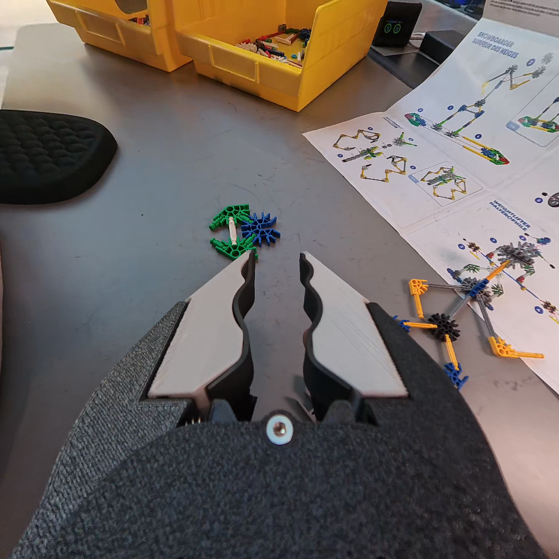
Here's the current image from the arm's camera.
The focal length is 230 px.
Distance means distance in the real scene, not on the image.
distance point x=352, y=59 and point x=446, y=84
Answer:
approx 16.0 cm
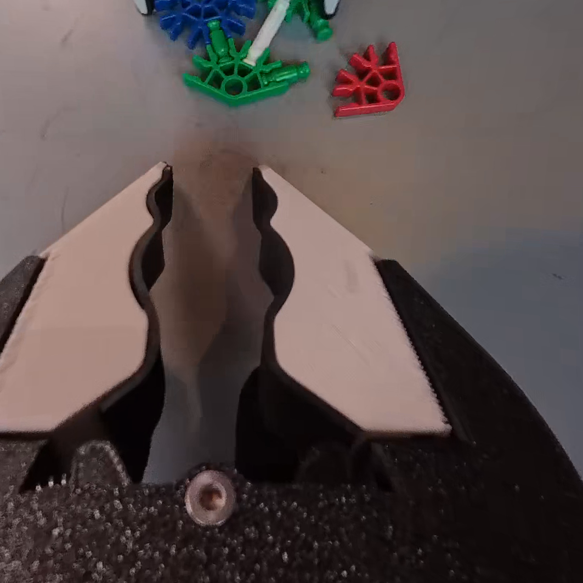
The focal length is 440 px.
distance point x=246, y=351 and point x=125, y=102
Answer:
approx 9.9 cm
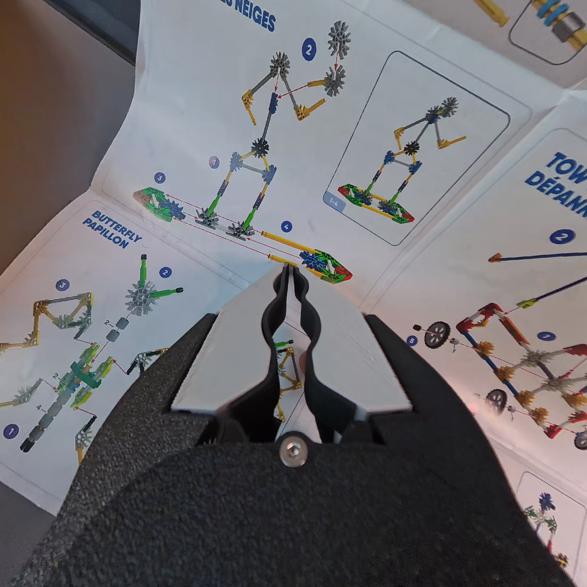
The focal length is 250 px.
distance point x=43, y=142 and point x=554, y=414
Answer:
approx 36.6 cm
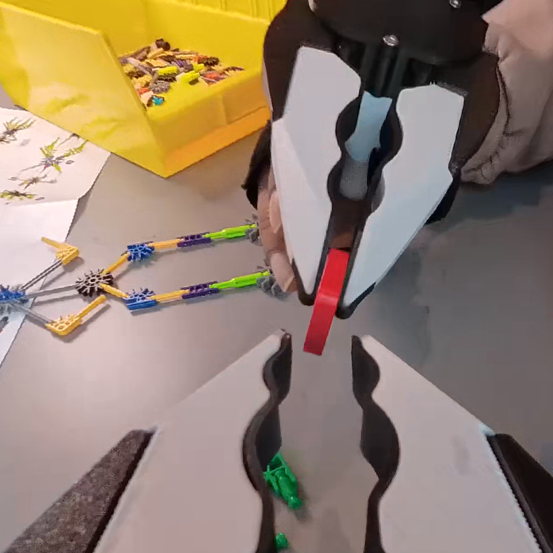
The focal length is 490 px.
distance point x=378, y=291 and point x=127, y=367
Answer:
approx 14.9 cm
